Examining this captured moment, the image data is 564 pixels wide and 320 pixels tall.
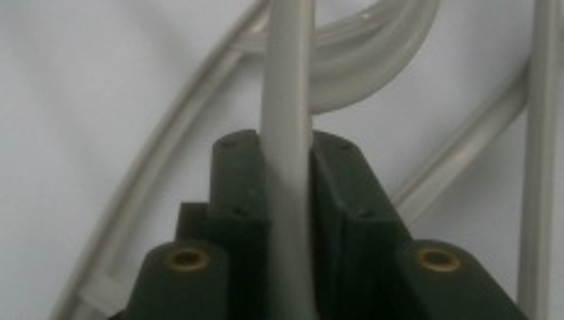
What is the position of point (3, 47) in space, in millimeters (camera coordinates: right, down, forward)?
(-123, -50, 222)

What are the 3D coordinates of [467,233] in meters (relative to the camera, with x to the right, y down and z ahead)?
(0.060, 0.024, 0.181)

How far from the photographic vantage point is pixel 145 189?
0.638ft

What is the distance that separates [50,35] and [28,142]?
0.051 m

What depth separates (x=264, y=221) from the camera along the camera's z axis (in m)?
0.076

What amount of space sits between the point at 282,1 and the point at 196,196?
0.105 meters

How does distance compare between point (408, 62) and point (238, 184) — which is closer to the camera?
point (238, 184)

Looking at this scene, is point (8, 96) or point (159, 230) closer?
point (159, 230)

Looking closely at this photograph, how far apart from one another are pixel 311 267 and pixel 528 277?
111 millimetres

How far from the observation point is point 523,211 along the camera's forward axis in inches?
7.08

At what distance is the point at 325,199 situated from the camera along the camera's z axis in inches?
3.35

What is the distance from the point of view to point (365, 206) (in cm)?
7.8

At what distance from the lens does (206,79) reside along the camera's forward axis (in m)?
0.207

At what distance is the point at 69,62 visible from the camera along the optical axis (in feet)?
0.709

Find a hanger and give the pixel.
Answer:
[299, 28]

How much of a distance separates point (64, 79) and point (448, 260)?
0.186 metres

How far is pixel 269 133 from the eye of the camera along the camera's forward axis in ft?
0.318

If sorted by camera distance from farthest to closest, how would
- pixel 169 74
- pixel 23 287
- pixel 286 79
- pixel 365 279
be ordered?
pixel 169 74
pixel 23 287
pixel 286 79
pixel 365 279
